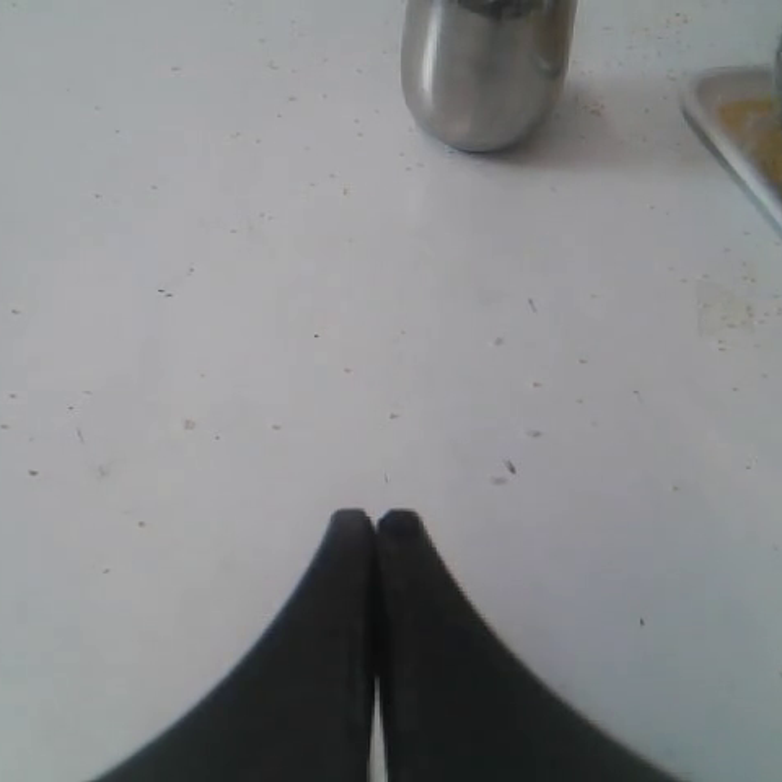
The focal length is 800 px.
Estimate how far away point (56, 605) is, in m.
0.236
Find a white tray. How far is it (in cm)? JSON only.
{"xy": [758, 137], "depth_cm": 38.3}
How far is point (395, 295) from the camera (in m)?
0.322
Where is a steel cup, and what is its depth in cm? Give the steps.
Location: (484, 67)
Endpoints: (401, 76), (564, 76)
Apparent size = 564 - 401 = 163 px
Real size: about 7.4 cm
Depth = focal length * real size / apparent size = 800 * 7.4 / 163 = 36.3 cm
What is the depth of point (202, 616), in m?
0.235
